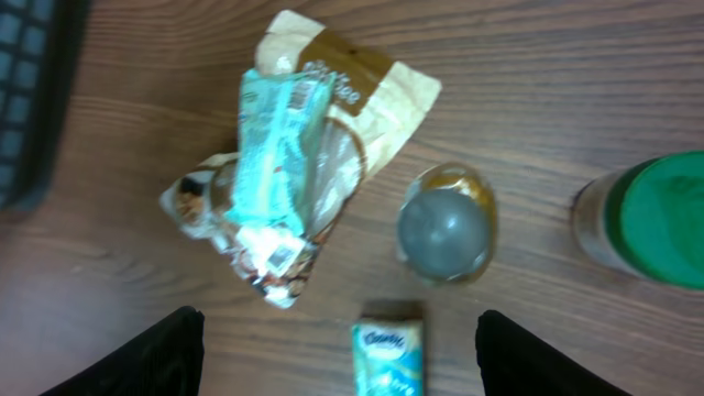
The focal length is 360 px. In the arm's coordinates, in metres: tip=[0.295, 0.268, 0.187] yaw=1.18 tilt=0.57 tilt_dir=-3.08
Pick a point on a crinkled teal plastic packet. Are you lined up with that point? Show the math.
Crinkled teal plastic packet: at (284, 100)
Where the gripper would land: (416, 259)
Error right in the picture ≈ -0.092 m
Error up in the picture ≈ 0.119 m
Picture right, in the arm's axes = (cos(yaw), sin(yaw)) = (cos(1.18), sin(1.18)) = (0.381, 0.925)
Picture up, in the arm's axes = (-sin(yaw), cos(yaw)) = (-0.925, 0.381)
Move = error right * picture right + error up * picture up = -0.092 * (0.381, 0.925) + 0.119 * (-0.925, 0.381) = (-0.145, -0.040) m
New position = tip + move = (0.295, 0.268) + (-0.145, -0.040) = (0.150, 0.228) m
Distance to move = sqrt((-0.145)^2 + (-0.040)^2) = 0.150 m
Lined up (within 0.02 m)? 0.150 >= 0.02, so no
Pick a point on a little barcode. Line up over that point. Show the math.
Little barcode: at (304, 87)
Where the gripper would land: (416, 259)
Error right in the picture ≈ -0.078 m
Error up in the picture ≈ 0.129 m
Picture right, in the arm's axes = (cos(yaw), sin(yaw)) = (cos(1.18), sin(1.18)) = (0.381, 0.925)
Picture up, in the arm's axes = (-sin(yaw), cos(yaw)) = (-0.925, 0.381)
Move = error right * picture right + error up * picture up = -0.078 * (0.381, 0.925) + 0.129 * (-0.925, 0.381) = (-0.149, -0.023) m
New position = tip + move = (0.295, 0.268) + (-0.149, -0.023) = (0.146, 0.245) m
Distance to move = sqrt((-0.149)^2 + (-0.023)^2) = 0.151 m
Lined up before the move (within 0.02 m)? 0.151 >= 0.02, so no
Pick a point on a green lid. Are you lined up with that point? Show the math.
Green lid: at (656, 196)
Where the gripper would land: (416, 259)
Error right in the picture ≈ 0.122 m
Error up in the picture ≈ 0.042 m
Picture right, in the arm's axes = (cos(yaw), sin(yaw)) = (cos(1.18), sin(1.18)) = (0.381, 0.925)
Picture up, in the arm's axes = (-sin(yaw), cos(yaw)) = (-0.925, 0.381)
Move = error right * picture right + error up * picture up = 0.122 * (0.381, 0.925) + 0.042 * (-0.925, 0.381) = (0.008, 0.129) m
New position = tip + move = (0.295, 0.268) + (0.008, 0.129) = (0.303, 0.397) m
Distance to move = sqrt(0.008^2 + 0.129^2) = 0.129 m
Lined up (within 0.02 m)? 0.129 >= 0.02, so no
